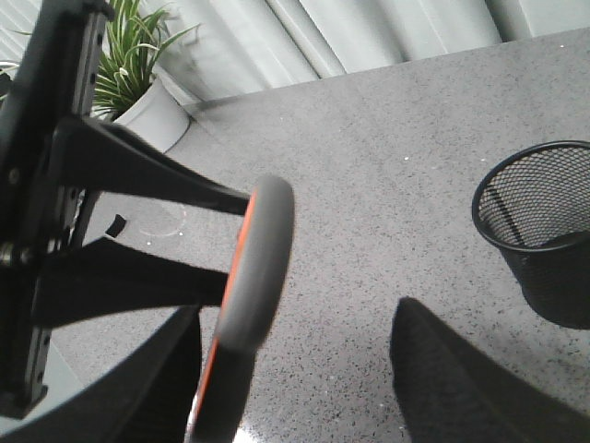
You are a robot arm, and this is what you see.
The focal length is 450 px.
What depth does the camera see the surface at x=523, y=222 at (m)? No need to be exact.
0.34 m
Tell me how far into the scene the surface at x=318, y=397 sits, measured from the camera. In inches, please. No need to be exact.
15 in
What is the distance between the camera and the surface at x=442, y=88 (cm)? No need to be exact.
58 cm
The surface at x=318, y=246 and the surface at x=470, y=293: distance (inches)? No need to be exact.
8 in
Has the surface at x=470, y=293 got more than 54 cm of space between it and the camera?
no
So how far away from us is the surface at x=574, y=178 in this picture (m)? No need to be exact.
0.31 m
